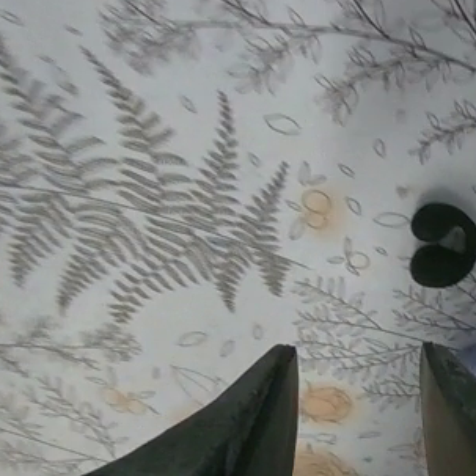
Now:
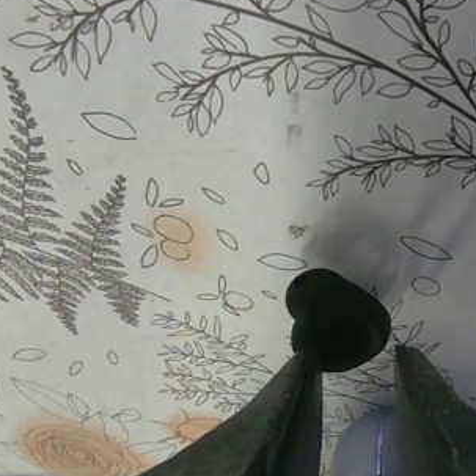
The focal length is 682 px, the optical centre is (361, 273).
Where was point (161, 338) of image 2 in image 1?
[297, 306]
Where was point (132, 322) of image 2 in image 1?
[277, 293]
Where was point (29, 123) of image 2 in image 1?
[229, 130]
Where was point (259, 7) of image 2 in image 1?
[382, 33]
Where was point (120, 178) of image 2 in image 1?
[284, 164]
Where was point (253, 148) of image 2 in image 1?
[375, 130]
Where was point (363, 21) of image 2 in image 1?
[443, 34]
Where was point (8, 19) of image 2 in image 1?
[230, 60]
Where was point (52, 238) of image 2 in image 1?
[229, 222]
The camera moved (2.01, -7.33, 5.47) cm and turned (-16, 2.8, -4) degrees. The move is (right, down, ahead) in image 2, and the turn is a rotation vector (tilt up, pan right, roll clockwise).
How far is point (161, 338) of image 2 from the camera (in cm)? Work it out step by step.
Match in image 1: (297, 306)
Lens distortion: small
With the camera's turn undone = (297, 306) rotated by (16, -2.8, 4) degrees = (265, 106)
Shift in y = 106 - 338 = -232 px
Pixels from centre = 106 - 273 = -167 px
Depth = (focal length · move down - pixels from centre · move ahead) / shift = (682 · (-7.33) - (-167) · 5.47) / (-232) = (-4999.06 - (-913.49)) / (-232) = -4085.57 / (-232) = 17.6 cm
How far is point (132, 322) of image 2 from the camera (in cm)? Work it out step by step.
Match in image 1: (277, 293)
Lens distortion: small
With the camera's turn undone = (277, 293) rotated by (16, -2.8, 4) degrees = (245, 91)
Shift in y = 91 - 322 = -231 px
Pixels from centre = 91 - 273 = -182 px
Depth = (focal length · move down - pixels from centre · move ahead) / shift = (682 · (-7.33) - (-182) · 5.47) / (-231) = (-4999.06 - (-995.54)) / (-231) = -4003.52 / (-231) = 17.3 cm
